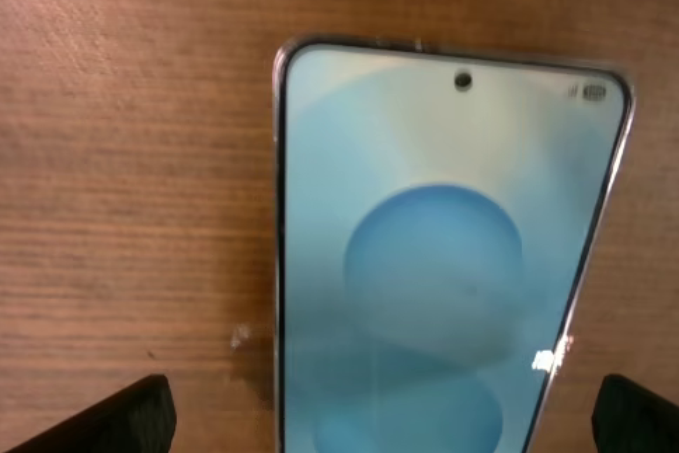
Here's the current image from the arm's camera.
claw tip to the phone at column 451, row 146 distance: 2 in
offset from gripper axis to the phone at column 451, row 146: right: 1 in, up: 2 in
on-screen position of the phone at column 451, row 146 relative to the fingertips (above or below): above
